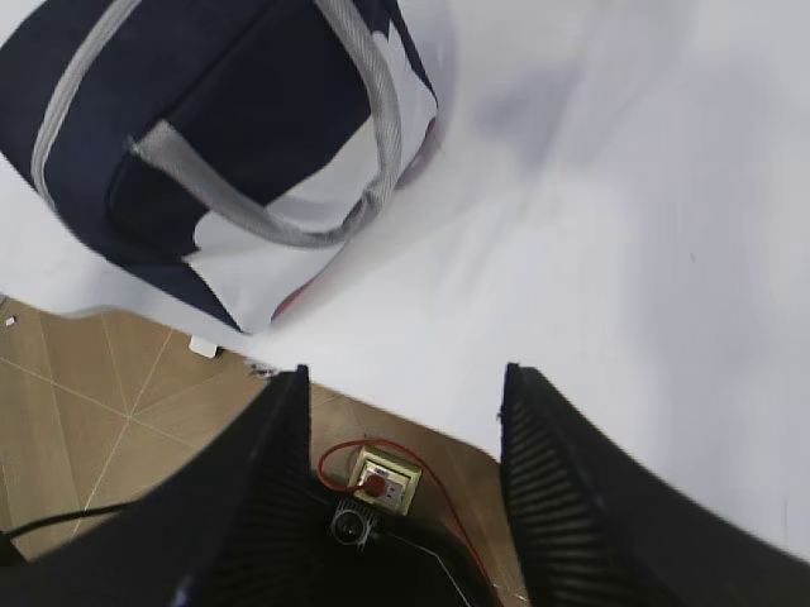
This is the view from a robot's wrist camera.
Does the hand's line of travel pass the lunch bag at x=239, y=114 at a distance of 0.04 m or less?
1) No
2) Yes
1
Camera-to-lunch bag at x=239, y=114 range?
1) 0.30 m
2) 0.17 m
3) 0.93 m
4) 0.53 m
1
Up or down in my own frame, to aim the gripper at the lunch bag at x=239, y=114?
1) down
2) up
2
